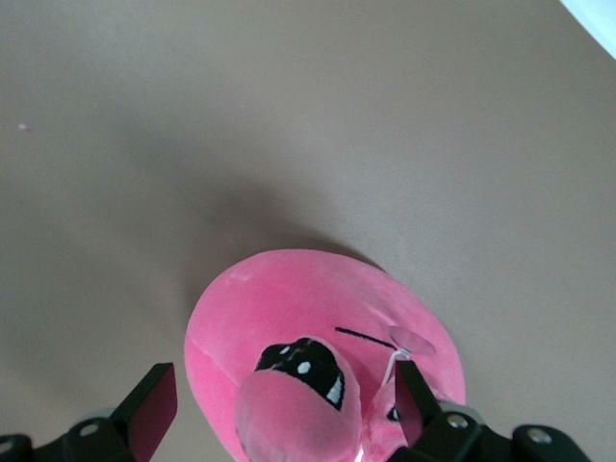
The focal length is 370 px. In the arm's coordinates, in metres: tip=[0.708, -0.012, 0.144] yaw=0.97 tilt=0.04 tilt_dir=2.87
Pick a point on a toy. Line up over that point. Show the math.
Toy: at (298, 332)
Going straight down, the gripper lands at: (286, 366)
Error right in the picture ≈ 0.004 m
Error up in the picture ≈ 0.001 m
Picture right, in the arm's axes = (cos(yaw), sin(yaw)) = (cos(0.97), sin(0.97)) = (0.565, 0.825)
Picture up, in the arm's axes = (-sin(yaw), cos(yaw)) = (-0.825, 0.565)
Move = error right · picture right + error up · picture up = 0.004 · (0.565, 0.825) + 0.001 · (-0.825, 0.565) = (0.001, 0.004) m
Goal = tip + move = (0.708, -0.012) + (0.001, 0.004) = (0.709, -0.008) m
Distance to move = √(0.001² + 0.004²) = 0.004 m
Lined up to begin with (within 0.02 m)? 0.004 < 0.02, so yes
